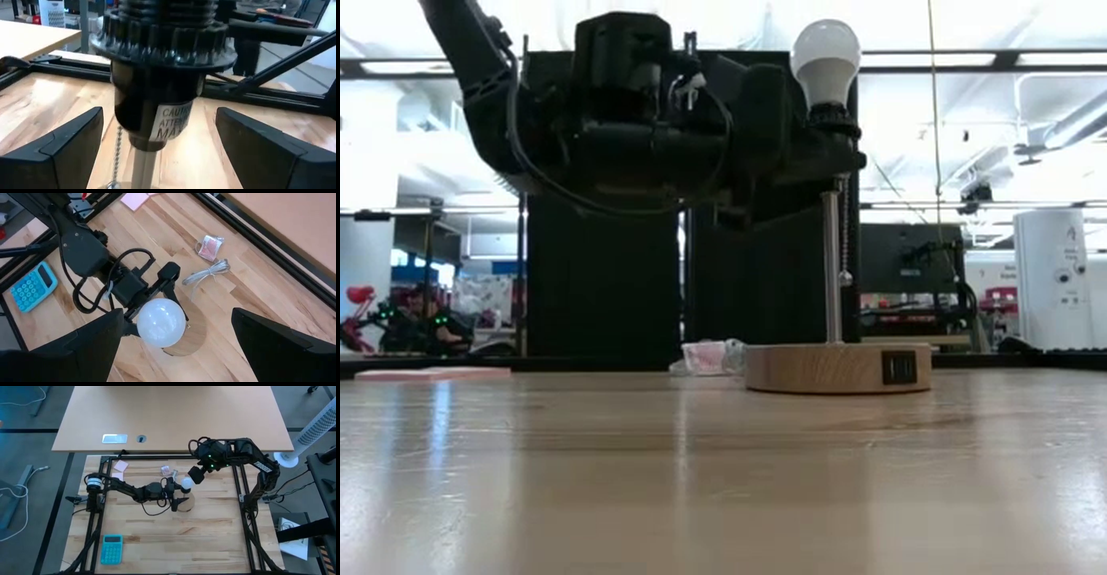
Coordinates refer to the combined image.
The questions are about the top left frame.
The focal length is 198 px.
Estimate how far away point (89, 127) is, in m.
0.085
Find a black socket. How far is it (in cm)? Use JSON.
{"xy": [160, 73], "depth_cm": 6.0}
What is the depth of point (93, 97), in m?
0.426
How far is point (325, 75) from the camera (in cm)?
293.3
